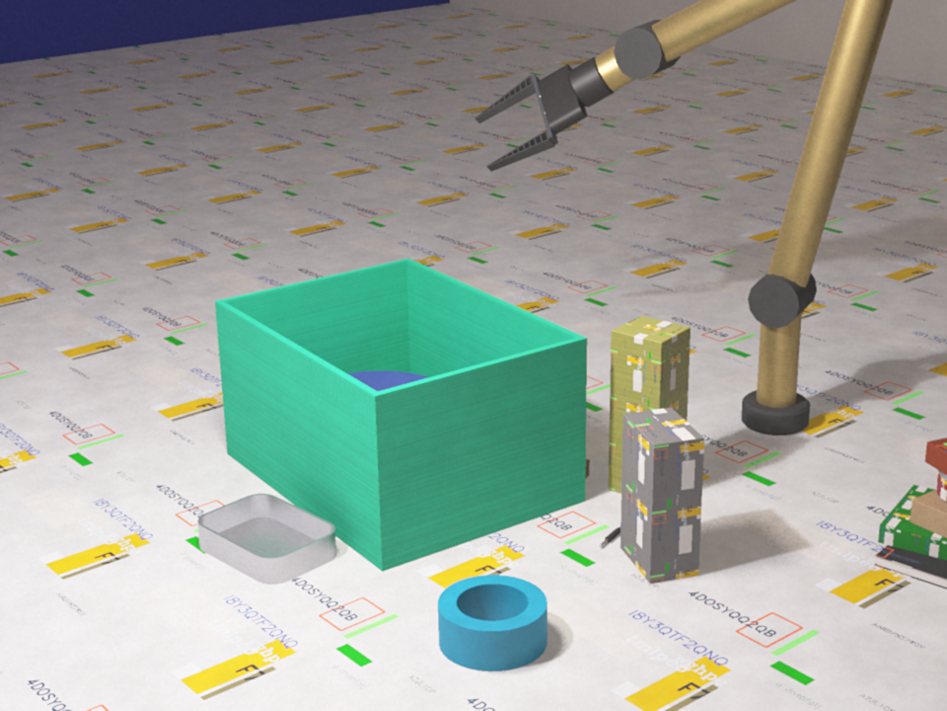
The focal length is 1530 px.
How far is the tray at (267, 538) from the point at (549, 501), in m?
Approx. 0.35 meters.

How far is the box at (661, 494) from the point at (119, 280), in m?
Approx. 1.41 meters.

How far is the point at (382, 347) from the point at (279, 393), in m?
Approx. 0.30 meters.

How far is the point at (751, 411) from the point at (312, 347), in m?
Approx. 0.61 meters.

